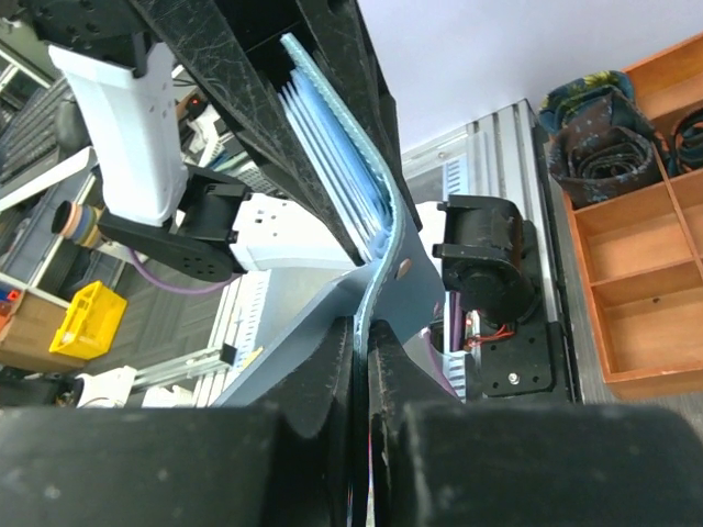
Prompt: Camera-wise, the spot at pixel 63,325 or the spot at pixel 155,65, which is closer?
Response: the spot at pixel 155,65

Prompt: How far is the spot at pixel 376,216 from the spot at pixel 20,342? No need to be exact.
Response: 362 cm

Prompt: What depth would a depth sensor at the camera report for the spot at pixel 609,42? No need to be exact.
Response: 57 cm

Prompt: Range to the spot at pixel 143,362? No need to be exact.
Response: 273 cm

